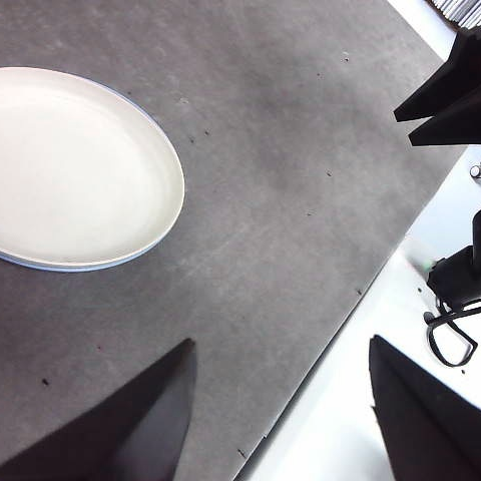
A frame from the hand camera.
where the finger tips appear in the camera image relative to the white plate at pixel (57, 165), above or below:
Below
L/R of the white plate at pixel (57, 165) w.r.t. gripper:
Left
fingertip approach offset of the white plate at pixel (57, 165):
29.3 centimeters
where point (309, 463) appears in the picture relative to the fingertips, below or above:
Below
